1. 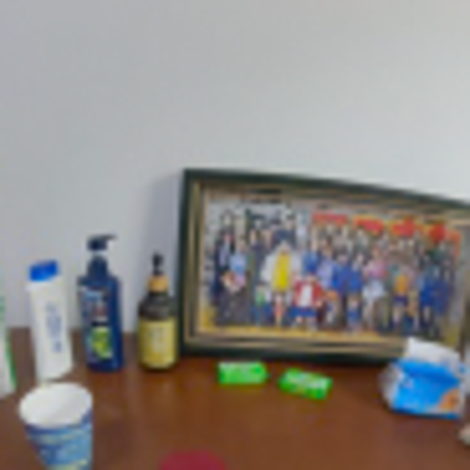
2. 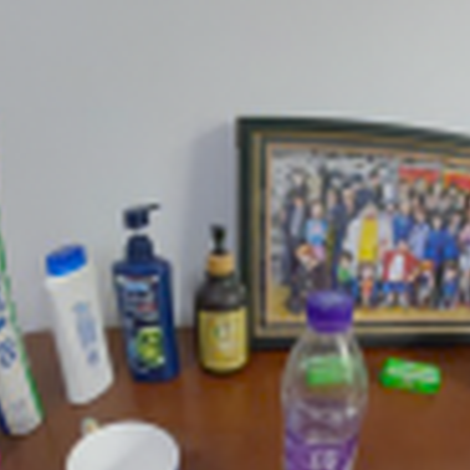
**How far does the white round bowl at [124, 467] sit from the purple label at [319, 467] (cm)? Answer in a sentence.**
They're about 16 centimetres apart.

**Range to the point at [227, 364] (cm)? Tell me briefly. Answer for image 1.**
About 75 centimetres from the camera.

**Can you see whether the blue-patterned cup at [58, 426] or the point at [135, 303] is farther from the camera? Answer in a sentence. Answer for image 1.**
The point at [135, 303] sits farther back.

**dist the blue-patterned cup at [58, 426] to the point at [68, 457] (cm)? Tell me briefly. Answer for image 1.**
Just about 5 centimetres.

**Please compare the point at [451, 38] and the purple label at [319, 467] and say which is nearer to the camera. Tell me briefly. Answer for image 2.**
Going with the purple label at [319, 467].

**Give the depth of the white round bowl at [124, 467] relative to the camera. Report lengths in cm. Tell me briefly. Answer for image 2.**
33 centimetres or so.

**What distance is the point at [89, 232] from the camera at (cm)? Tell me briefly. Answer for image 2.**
Looks like 71 centimetres.

